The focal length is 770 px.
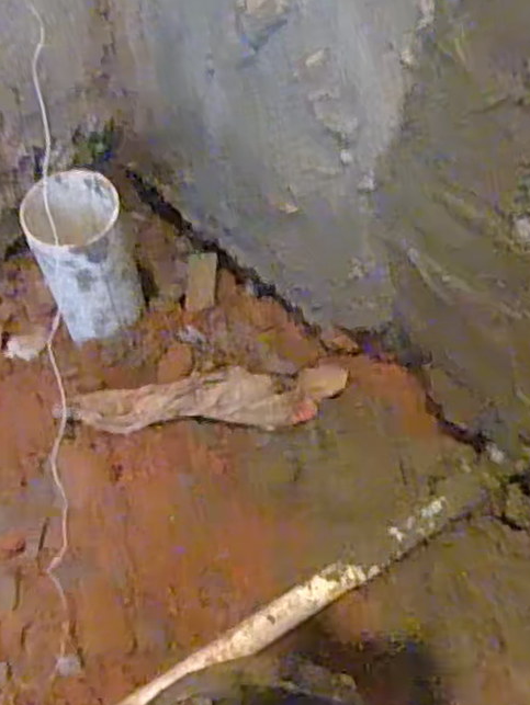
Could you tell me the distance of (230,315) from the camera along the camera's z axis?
843mm

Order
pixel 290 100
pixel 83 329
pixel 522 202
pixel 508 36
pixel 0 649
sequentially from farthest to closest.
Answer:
pixel 83 329 > pixel 0 649 > pixel 290 100 > pixel 522 202 > pixel 508 36

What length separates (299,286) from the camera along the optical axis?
0.793m

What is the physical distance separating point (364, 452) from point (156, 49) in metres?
0.442

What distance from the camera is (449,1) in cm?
46.1

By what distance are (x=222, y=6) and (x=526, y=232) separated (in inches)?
12.10

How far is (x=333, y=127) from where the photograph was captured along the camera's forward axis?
0.599 m

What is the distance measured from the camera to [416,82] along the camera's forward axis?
514mm

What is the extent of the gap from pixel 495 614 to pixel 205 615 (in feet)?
0.827

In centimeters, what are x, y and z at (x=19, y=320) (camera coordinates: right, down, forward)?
(-28.4, -3.7, 87.2)

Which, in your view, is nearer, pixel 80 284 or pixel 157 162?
pixel 80 284

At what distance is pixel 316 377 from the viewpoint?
0.811 m

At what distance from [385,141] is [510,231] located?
11.3cm

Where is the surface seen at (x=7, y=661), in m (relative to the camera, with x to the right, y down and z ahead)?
(-0.227, 0.272, 0.668)

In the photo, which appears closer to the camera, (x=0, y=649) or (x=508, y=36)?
(x=508, y=36)

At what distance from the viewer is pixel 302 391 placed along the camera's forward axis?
80.6cm

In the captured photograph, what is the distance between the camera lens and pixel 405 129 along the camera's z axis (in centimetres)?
54.5

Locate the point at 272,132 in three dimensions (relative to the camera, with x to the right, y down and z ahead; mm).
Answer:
(6, -191, 662)

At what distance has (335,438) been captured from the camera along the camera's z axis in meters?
0.774

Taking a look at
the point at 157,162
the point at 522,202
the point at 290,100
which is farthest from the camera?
the point at 157,162

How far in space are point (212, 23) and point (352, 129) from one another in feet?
0.540

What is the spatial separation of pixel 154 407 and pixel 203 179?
0.253 meters
